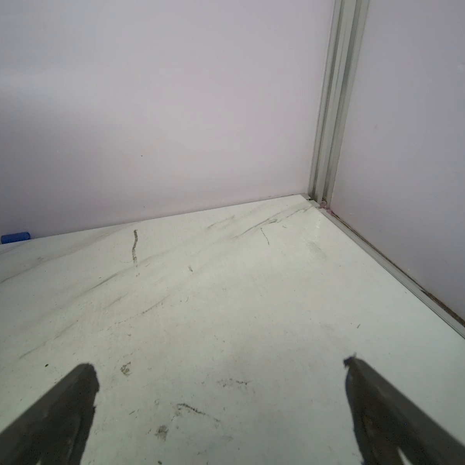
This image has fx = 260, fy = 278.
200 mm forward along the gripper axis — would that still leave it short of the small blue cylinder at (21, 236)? Yes
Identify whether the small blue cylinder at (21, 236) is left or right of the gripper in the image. Left
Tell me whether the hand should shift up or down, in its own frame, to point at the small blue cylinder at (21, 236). Down
